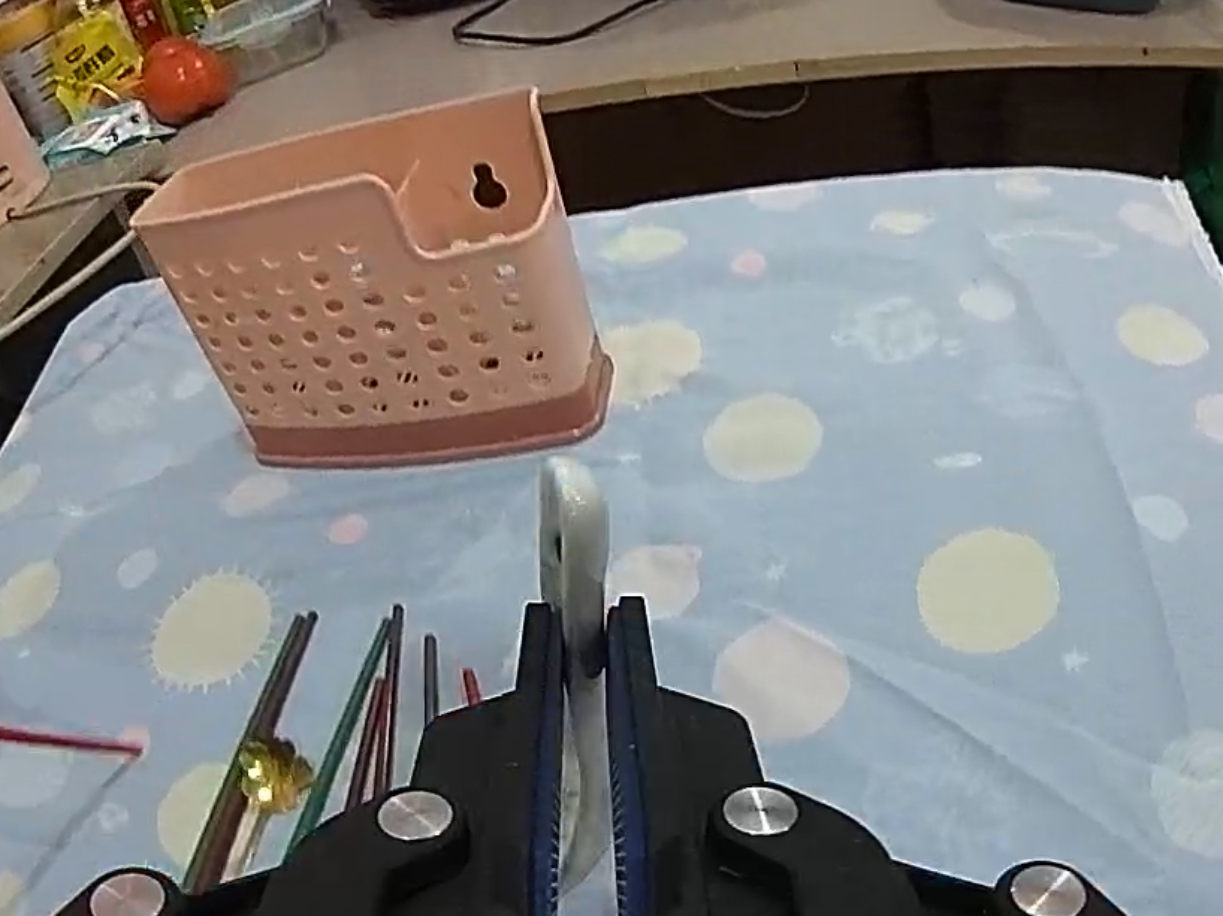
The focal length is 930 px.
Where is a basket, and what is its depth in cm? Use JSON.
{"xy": [383, 295], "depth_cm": 37.4}
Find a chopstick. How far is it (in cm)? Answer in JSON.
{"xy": [0, 732], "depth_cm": 34.5}
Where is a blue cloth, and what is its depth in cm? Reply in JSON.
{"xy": [965, 483], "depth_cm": 34.3}
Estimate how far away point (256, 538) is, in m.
0.41
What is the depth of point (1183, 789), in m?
0.23
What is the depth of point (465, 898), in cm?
6.9
